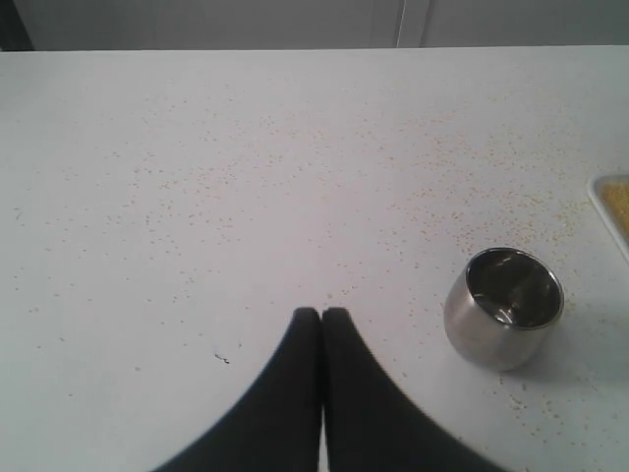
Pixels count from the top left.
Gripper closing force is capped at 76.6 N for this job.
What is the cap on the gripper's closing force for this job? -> 76.6 N
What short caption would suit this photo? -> Metal cup on a speckled white table
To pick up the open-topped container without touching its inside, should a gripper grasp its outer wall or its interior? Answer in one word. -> outer
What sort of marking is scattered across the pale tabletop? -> small specks and crumbs
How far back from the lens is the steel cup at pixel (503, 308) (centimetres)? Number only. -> 39.2
